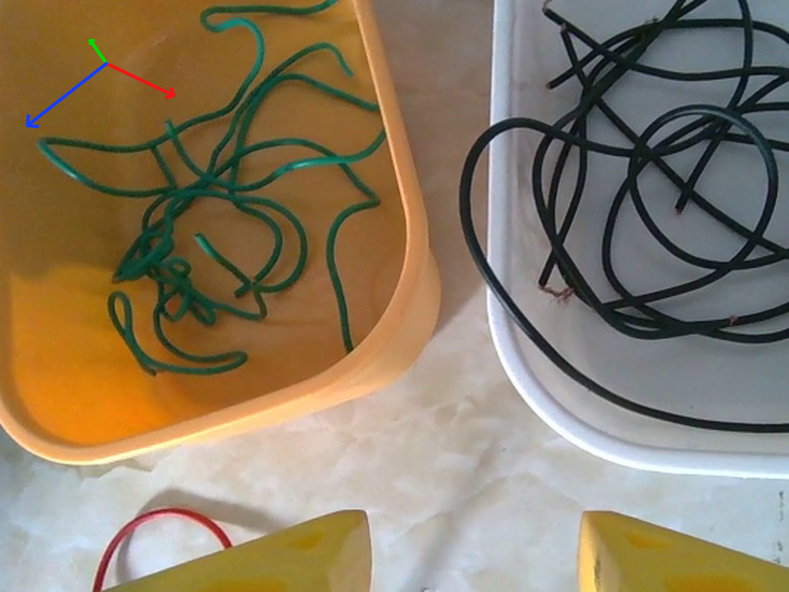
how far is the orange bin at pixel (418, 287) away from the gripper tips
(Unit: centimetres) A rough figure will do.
That's about 10 centimetres.

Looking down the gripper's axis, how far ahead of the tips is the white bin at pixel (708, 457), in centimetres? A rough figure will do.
Roughly 5 centimetres.

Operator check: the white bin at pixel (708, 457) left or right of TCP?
The answer is right.

